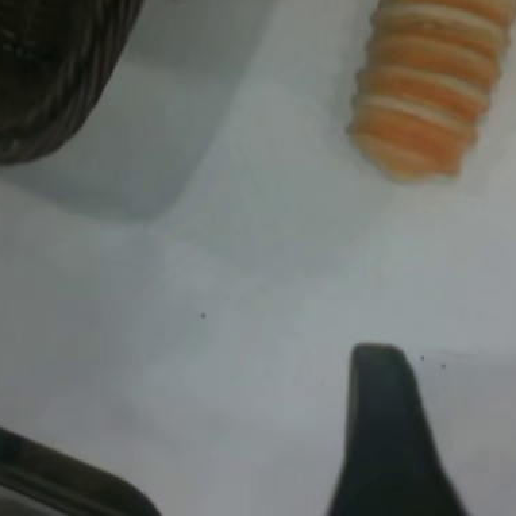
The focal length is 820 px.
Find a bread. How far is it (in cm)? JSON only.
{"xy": [441, 26], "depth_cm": 37.4}
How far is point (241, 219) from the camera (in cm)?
41.5
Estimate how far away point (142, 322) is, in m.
0.413
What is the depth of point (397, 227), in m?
0.399
